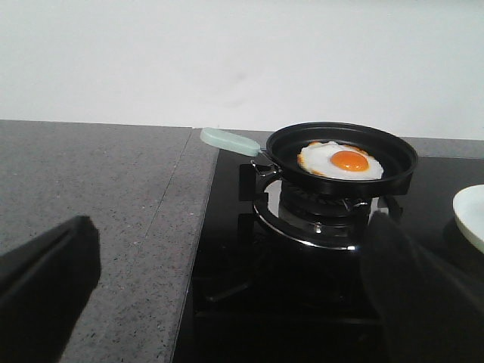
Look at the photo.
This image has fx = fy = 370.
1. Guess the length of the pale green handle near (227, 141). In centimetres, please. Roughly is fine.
7
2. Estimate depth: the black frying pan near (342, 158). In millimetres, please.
425
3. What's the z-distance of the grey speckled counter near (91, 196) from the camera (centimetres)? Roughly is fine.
49
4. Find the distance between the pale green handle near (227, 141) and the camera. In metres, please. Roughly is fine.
0.37
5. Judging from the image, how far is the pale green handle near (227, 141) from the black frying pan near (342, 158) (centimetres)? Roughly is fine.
14
